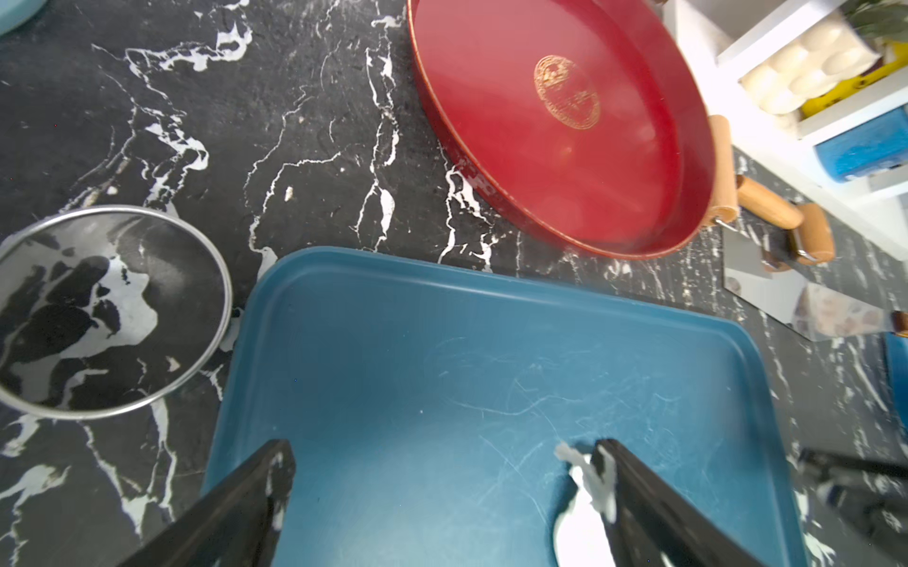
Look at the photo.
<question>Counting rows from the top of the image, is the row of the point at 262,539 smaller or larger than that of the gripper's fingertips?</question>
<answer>larger</answer>
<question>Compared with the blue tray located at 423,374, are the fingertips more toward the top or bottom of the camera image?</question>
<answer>bottom</answer>
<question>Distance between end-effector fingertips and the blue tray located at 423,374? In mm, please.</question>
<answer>78 millimetres</answer>
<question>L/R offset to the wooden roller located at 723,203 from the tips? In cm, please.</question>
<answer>right: 24.5 centimetres</answer>
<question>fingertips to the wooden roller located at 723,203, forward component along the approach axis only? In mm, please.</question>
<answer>212 millimetres</answer>
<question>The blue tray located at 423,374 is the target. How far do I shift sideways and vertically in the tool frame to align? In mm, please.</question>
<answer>left: 11 millimetres, then down: 35 millimetres</answer>
